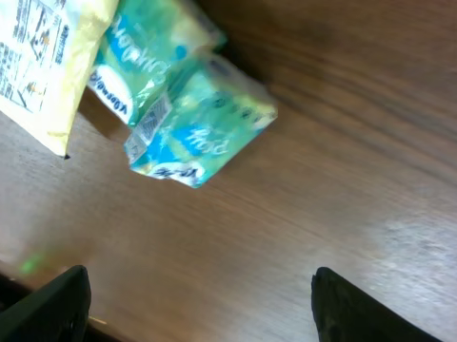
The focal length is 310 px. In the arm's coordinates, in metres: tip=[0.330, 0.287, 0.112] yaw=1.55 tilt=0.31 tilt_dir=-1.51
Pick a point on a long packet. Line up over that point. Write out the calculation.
Long packet: at (16, 46)
Spot straight below the gripper: (257, 146)
Offset right in the picture ≈ -0.132 m
Offset up in the picture ≈ 0.060 m
Picture right, in the arm's axes = (cos(yaw), sin(yaw)) = (cos(1.55), sin(1.55)) = (0.021, 1.000)
Picture up, in the arm's axes = (-sin(yaw), cos(yaw)) = (-1.000, 0.021)
Move = offset right * picture right + offset up * picture up = -0.132 * (0.021, 1.000) + 0.060 * (-1.000, 0.021) = (-0.063, -0.131) m
New position = tip + move = (0.330, 0.287) + (-0.063, -0.131) = (0.267, 0.156) m
Length of the move = sqrt((-0.063)^2 + (-0.131)^2) = 0.145 m
Lined up before the move (within 0.02 m)? 0.145 >= 0.02, so no
